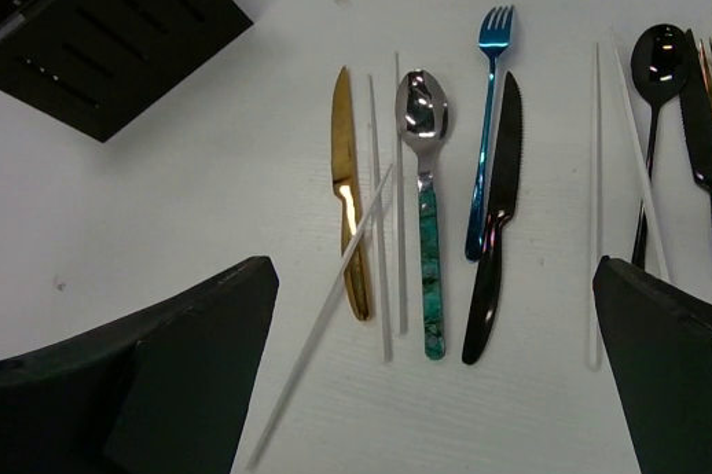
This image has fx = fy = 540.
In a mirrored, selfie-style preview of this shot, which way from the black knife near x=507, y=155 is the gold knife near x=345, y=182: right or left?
right
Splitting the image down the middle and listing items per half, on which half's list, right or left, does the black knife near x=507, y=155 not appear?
left
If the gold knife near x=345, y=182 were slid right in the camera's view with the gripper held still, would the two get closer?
yes
